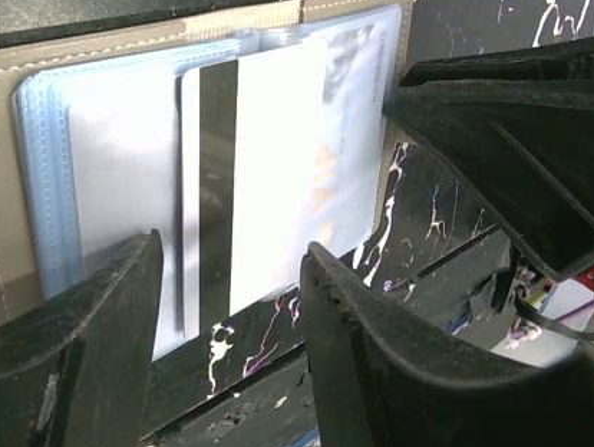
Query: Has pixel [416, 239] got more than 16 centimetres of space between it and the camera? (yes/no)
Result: Yes
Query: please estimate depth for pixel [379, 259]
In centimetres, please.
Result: 27.3 centimetres
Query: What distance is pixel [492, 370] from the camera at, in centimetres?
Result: 7.3 centimetres
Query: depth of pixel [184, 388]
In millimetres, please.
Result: 206 millimetres
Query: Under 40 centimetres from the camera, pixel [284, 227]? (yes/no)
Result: Yes
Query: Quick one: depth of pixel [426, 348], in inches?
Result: 3.2 inches
